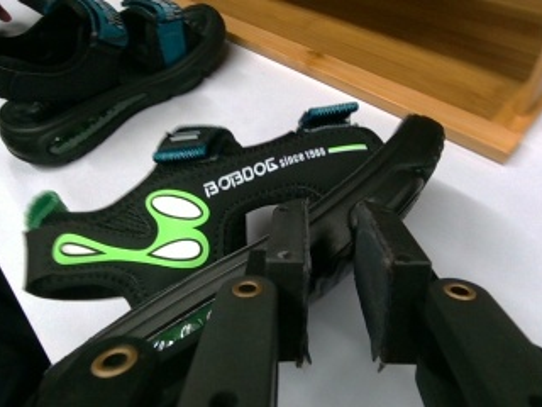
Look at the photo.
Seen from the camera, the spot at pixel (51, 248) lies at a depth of 14.2 cm.
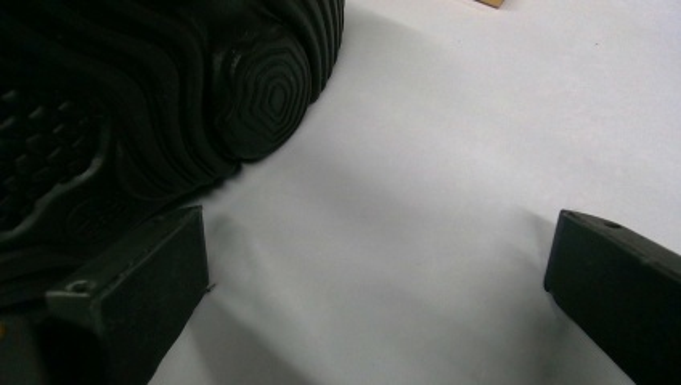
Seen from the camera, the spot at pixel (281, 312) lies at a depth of 8.4 cm.
